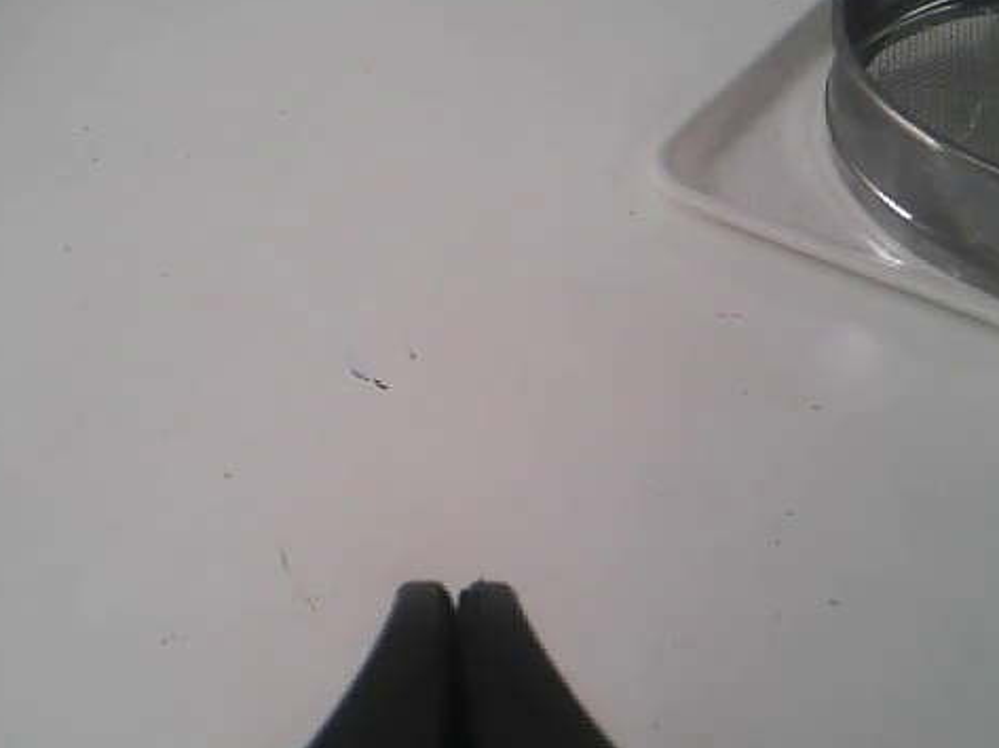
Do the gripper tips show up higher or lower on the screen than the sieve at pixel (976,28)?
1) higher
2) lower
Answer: 2)
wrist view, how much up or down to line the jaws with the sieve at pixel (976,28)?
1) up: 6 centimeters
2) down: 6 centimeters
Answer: 1)
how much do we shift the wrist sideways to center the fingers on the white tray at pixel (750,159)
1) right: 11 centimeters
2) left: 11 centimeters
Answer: 1)
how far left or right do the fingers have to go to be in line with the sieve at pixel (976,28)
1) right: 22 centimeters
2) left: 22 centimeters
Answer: 1)
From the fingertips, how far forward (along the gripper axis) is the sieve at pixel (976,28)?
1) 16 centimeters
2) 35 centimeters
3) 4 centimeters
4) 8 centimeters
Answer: 2)
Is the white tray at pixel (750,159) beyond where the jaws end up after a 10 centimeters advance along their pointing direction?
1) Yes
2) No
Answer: 1)
